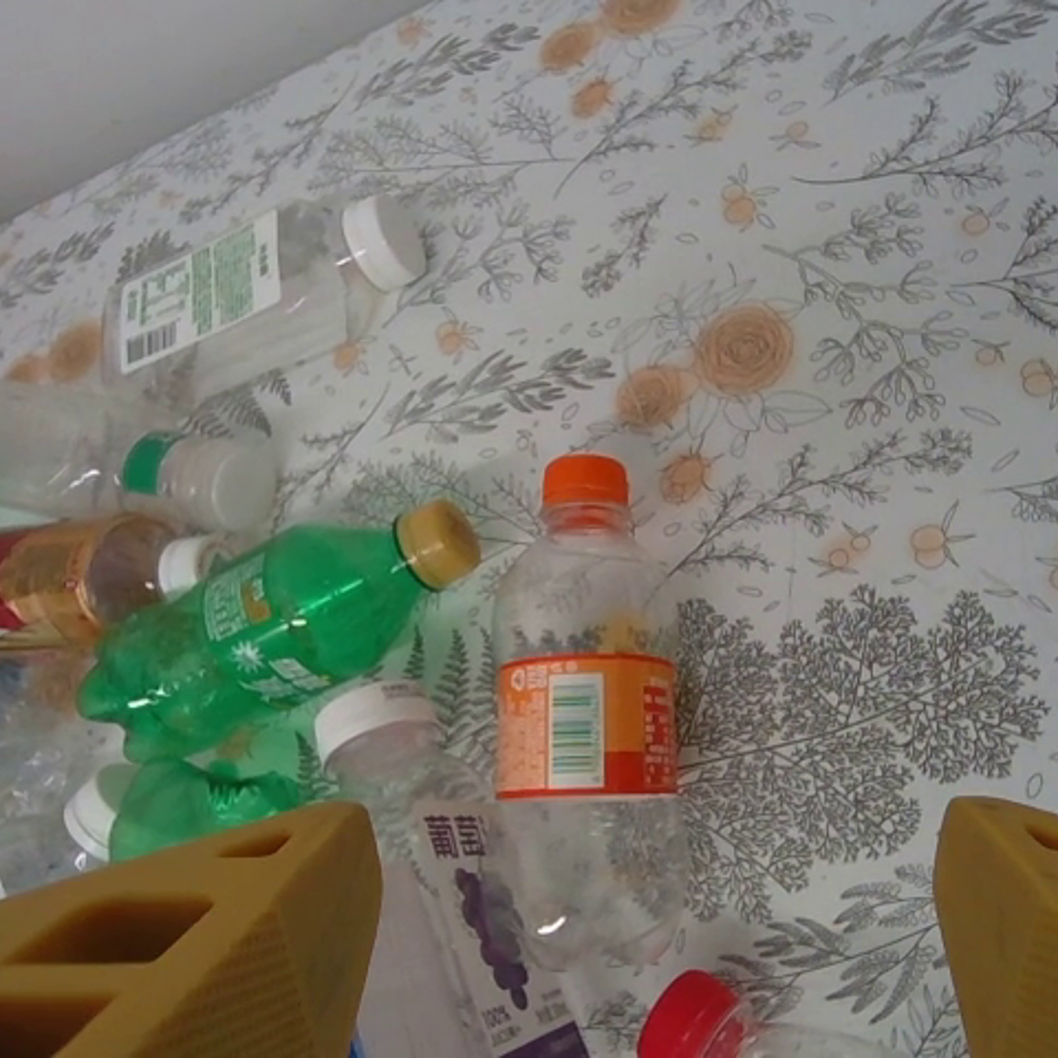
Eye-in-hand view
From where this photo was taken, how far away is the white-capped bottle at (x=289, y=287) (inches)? ~15 in
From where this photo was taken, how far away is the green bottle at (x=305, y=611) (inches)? ~12 in
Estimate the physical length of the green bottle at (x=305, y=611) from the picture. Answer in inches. ~6 in
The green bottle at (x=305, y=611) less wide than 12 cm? yes
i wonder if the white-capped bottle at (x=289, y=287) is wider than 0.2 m no
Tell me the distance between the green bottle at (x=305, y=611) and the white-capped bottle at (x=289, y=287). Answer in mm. ~157 mm
